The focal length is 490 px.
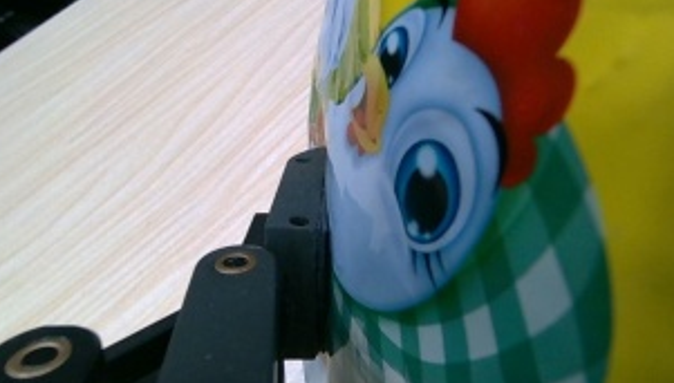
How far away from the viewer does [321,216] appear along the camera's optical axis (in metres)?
0.10

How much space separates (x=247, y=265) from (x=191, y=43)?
0.29 m

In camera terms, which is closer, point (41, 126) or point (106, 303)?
point (106, 303)

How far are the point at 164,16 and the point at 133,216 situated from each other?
0.18 metres

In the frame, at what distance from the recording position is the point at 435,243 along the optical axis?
66mm

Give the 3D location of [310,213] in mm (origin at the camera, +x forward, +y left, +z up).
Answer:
(95, 5, -4)

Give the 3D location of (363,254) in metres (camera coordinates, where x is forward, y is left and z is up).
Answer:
(0.080, -0.004, -0.010)

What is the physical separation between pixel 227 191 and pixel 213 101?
0.07 meters

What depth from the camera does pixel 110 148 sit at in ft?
0.97

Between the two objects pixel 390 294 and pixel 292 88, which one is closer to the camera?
pixel 390 294

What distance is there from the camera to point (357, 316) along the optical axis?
0.08 metres

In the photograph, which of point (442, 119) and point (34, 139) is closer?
point (442, 119)

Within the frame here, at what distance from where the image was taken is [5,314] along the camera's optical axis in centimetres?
24.6

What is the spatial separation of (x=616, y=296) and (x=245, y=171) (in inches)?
8.57

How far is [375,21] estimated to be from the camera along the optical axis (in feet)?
0.26

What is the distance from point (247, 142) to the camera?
263mm

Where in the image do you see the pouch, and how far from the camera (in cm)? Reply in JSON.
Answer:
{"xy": [565, 200], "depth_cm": 5.1}

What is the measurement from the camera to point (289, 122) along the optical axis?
0.26m
